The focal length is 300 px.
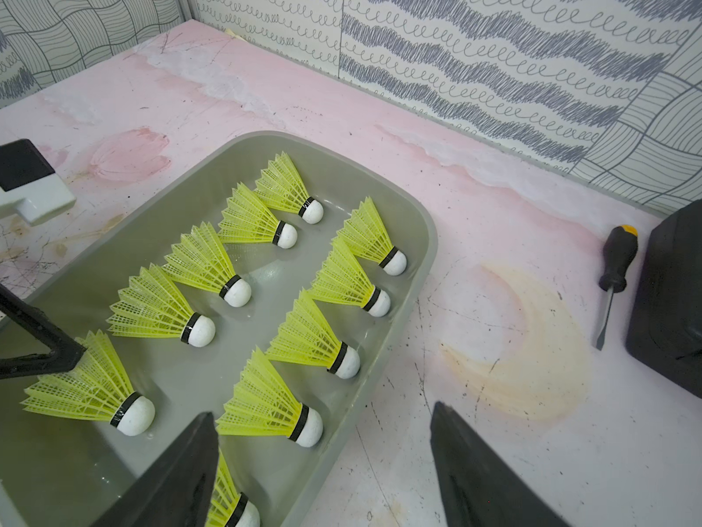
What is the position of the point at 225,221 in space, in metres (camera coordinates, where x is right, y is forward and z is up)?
(-0.127, 0.284, 0.040)

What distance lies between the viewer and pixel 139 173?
36.5 cm

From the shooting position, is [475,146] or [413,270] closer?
[413,270]

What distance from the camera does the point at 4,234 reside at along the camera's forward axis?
0.299m

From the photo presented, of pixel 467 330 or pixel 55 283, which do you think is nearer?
pixel 55 283

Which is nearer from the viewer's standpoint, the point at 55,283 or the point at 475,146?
the point at 55,283

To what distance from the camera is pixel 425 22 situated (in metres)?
0.428

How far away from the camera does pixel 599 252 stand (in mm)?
379

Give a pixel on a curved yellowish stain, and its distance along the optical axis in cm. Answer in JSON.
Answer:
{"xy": [514, 365], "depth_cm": 29.6}

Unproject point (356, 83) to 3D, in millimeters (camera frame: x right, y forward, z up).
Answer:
(8, 541, 308)

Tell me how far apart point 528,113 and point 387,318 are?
0.366 m

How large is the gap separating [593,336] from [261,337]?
0.329 m

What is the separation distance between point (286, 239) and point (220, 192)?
101mm

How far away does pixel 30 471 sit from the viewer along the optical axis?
17.5 cm

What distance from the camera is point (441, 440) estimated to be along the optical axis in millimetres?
93

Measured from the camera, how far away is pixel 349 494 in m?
0.228

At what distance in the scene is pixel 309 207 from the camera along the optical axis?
1.083 ft

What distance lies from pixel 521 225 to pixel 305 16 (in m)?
0.479
